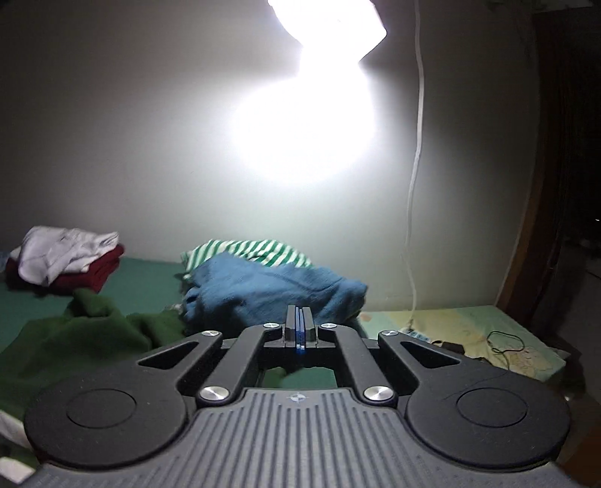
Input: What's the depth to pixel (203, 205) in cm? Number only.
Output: 67.3
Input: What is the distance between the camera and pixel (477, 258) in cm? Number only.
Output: 89.7
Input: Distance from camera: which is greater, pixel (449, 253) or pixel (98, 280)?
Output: pixel (449, 253)
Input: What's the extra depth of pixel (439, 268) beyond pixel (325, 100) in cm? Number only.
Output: 22.6
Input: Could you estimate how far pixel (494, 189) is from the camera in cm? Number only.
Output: 81.9
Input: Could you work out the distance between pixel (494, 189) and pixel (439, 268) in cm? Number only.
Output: 36.2
